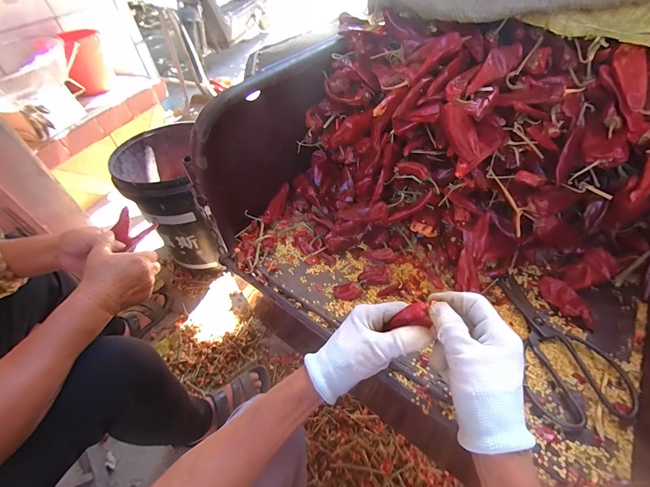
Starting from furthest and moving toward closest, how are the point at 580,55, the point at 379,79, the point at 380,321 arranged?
the point at 379,79 > the point at 580,55 > the point at 380,321

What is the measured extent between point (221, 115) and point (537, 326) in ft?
1.522

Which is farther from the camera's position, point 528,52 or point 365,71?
point 365,71

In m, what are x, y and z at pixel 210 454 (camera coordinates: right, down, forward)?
(-0.111, 0.205, 0.295)

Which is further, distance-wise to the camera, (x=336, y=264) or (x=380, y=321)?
(x=336, y=264)

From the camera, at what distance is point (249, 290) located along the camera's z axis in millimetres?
913

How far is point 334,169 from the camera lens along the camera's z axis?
1.778 ft

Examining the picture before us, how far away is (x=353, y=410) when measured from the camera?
706 mm

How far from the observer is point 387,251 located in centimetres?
44.8

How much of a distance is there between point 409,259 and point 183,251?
26.55 inches

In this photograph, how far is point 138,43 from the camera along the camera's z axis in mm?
1532

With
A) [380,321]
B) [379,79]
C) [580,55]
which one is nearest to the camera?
[380,321]

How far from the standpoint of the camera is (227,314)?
0.897 metres

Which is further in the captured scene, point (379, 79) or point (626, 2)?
point (379, 79)

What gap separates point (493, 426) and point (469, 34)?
18.31 inches

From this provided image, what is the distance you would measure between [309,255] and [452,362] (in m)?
0.272

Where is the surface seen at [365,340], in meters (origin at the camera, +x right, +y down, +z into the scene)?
(0.040, 0.098, 0.306)

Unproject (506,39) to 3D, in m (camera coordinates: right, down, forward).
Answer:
(0.240, -0.269, 0.402)

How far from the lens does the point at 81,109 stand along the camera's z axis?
106.8cm

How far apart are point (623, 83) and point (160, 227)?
915 mm

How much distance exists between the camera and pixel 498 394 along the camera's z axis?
0.240 metres

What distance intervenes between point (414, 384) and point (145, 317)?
829 millimetres

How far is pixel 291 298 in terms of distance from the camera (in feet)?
1.462
